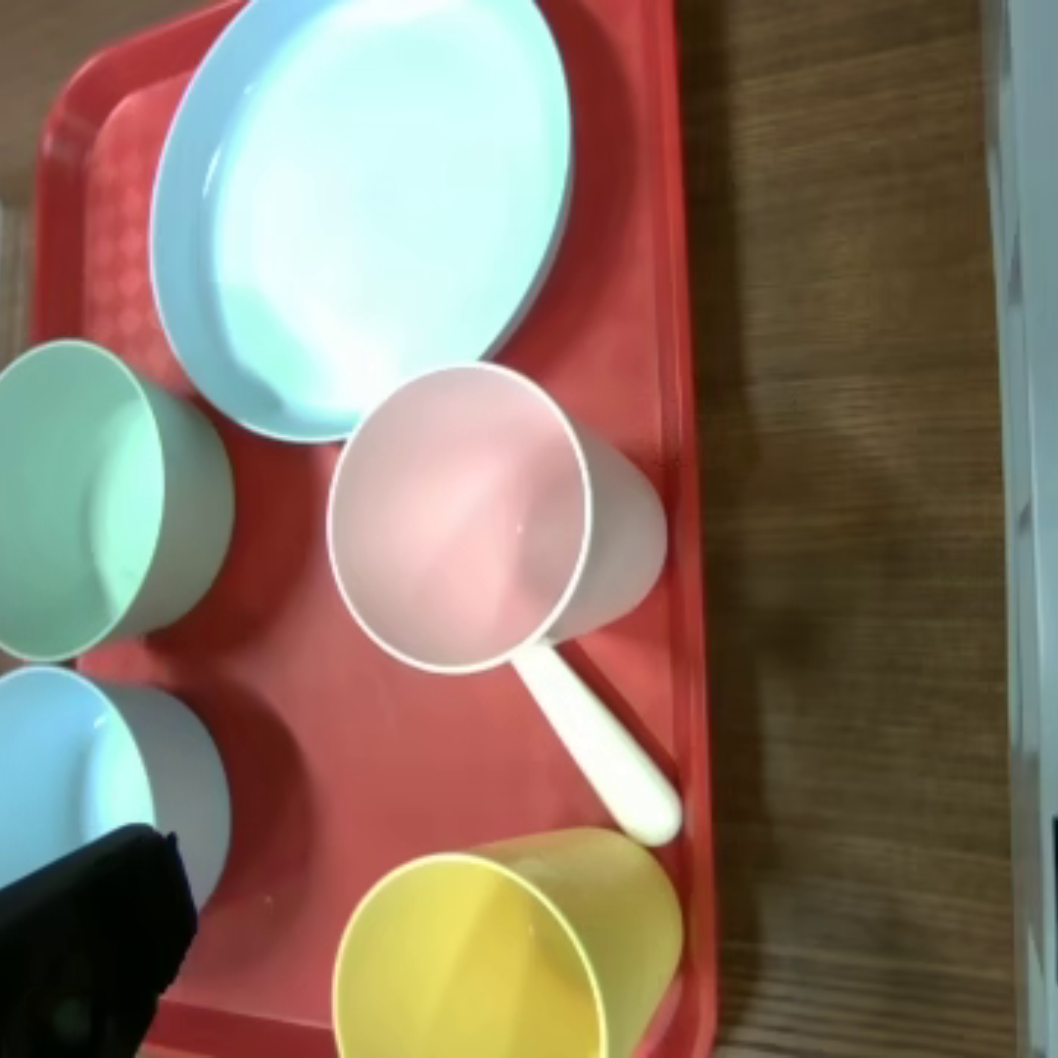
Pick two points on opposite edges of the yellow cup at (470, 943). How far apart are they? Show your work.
True size ≈ 9.1 cm
Edge pixels: (342, 943), (680, 943)
Apparent size = 680 − 342 = 338 px
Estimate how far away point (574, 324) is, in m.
0.32
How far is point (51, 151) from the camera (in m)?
0.42
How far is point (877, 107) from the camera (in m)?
0.29
